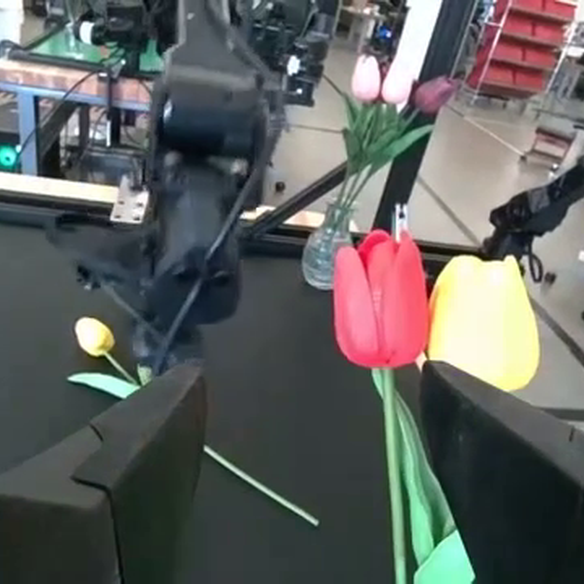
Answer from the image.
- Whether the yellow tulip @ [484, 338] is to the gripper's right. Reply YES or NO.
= YES
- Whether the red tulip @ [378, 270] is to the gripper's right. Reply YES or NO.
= YES
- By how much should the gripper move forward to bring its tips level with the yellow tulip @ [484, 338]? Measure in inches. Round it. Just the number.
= 2
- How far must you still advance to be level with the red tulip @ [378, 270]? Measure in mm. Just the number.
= 66
